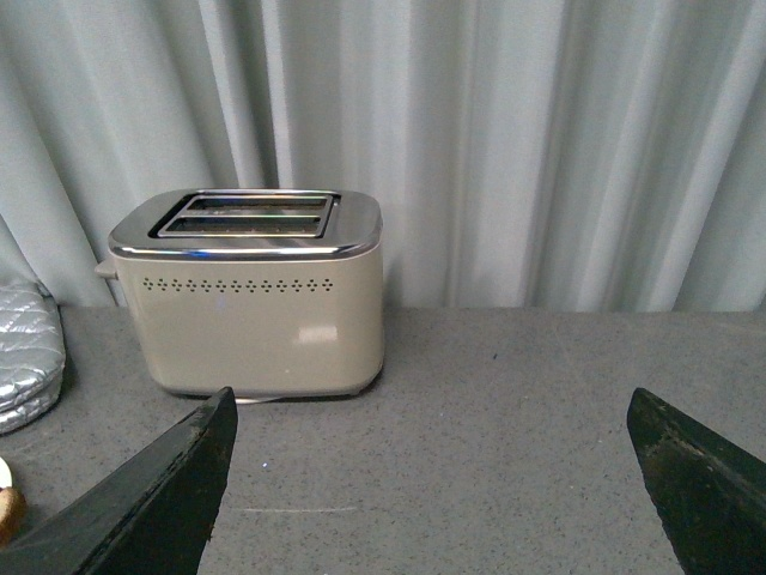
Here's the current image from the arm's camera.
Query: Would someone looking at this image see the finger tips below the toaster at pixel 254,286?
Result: Yes.
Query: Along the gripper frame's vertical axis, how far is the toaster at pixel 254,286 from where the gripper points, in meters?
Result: The gripper should go 0.133 m down.
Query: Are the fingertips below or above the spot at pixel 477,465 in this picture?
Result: The fingertips appear above the spot at pixel 477,465 in the picture.
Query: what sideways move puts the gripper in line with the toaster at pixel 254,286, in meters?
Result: I'd say 0.122 m left.
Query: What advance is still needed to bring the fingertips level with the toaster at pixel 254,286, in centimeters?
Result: Looks like 28.7 cm.
